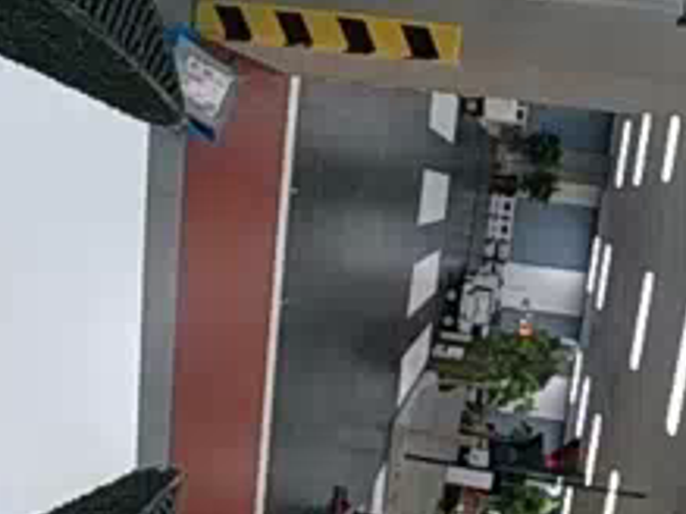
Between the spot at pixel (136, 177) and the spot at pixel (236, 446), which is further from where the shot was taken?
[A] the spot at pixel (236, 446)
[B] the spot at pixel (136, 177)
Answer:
A
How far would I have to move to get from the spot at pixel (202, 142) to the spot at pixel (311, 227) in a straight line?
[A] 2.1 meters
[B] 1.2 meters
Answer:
B
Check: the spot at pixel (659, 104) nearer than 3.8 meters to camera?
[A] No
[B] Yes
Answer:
B
